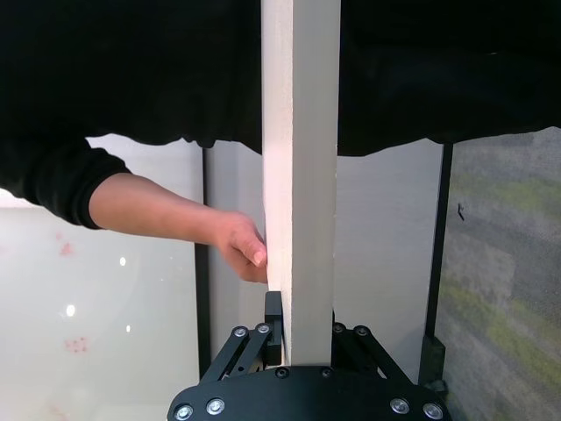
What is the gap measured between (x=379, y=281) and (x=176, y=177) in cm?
95.1

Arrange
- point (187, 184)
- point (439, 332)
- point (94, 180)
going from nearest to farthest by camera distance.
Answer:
point (94, 180) → point (187, 184) → point (439, 332)

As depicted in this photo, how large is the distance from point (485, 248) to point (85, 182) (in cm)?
123.9

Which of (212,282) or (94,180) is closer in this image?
(94,180)

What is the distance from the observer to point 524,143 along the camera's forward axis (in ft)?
3.340

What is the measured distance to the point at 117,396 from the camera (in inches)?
59.43

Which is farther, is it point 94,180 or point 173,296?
point 173,296

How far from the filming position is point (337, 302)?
4.899 feet

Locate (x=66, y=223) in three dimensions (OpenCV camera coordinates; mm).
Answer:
(-828, 36, 1345)

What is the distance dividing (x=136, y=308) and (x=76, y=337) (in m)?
0.284

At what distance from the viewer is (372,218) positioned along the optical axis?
1.437 meters

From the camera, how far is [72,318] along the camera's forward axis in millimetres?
1423

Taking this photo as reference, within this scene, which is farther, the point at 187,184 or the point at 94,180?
the point at 187,184

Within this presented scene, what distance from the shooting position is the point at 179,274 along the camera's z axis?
4.664 feet

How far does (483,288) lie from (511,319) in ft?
0.500

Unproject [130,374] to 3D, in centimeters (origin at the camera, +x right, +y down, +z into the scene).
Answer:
(-64.0, 70.0, 149.2)

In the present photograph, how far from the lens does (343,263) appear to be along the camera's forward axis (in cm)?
146.3

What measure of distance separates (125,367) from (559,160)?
1723 mm

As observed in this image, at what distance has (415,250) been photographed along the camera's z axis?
58.30 inches

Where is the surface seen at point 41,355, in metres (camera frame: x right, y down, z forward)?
(-0.995, 0.600, 1.443)

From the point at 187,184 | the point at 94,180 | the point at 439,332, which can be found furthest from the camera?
the point at 439,332

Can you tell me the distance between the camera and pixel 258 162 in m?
1.348

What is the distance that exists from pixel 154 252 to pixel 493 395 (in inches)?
52.53
